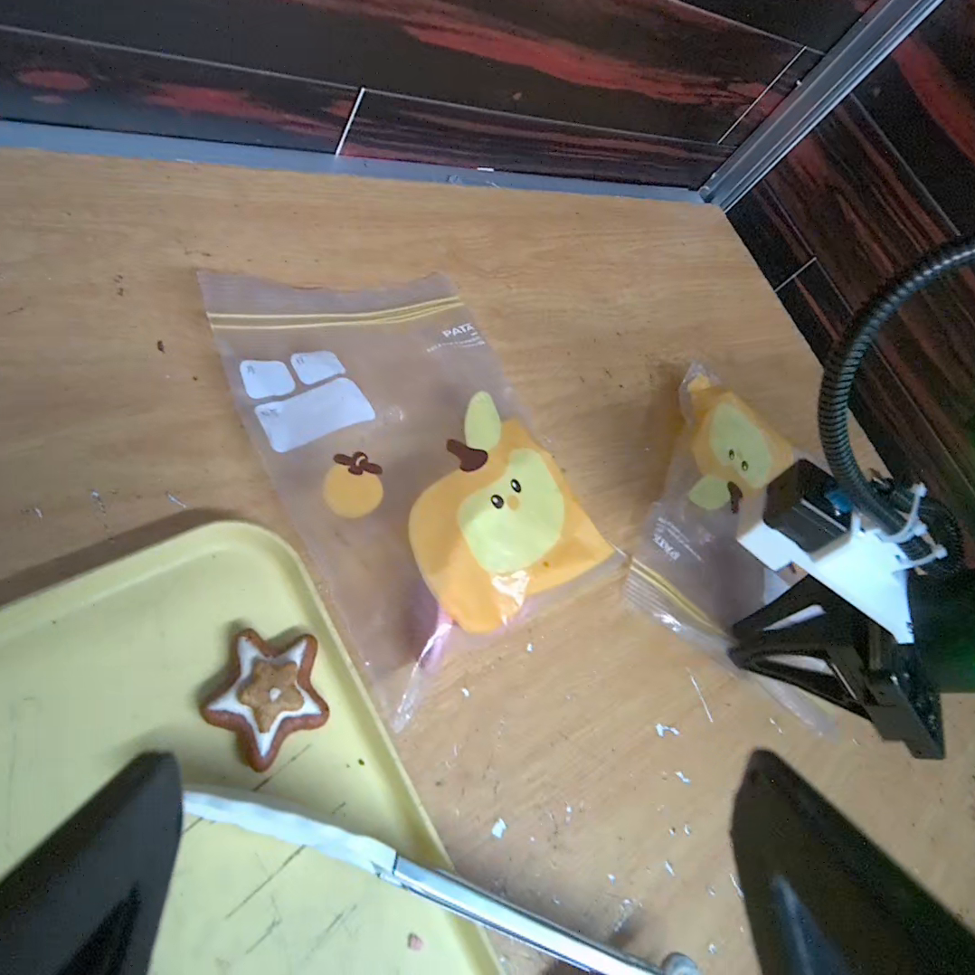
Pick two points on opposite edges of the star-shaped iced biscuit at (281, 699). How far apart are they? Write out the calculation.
Real span: about 4.5 cm
Edges: (231, 649), (309, 728)
Span in the image = sqrt((309 - 231)^2 + (728 - 649)^2) = 111 px
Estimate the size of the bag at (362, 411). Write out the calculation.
Real span: about 21.7 cm
Edges: (286, 287), (498, 630)
Span in the image = sqrt((498 - 286)^2 + (630 - 287)^2) = 403 px
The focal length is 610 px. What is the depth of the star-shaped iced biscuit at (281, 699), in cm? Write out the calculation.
Distance from the camera = focal length * real span / span in the image = 610 * 4.5 / 111 = 24.7 cm
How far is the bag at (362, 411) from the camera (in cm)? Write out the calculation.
Distance from the camera = focal length * real span / span in the image = 610 * 21.7 / 403 = 32.8 cm
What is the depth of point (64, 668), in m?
0.229
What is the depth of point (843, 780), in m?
0.393
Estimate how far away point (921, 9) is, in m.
0.574
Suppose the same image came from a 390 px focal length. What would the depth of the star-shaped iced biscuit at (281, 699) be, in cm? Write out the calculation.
Distance from the camera = focal length * real span / span in the image = 390 * 4.5 / 111 = 15.8 cm
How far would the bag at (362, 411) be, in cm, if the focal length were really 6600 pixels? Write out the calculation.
Distance from the camera = focal length * real span / span in the image = 6600 * 21.7 / 403 = 355.4 cm
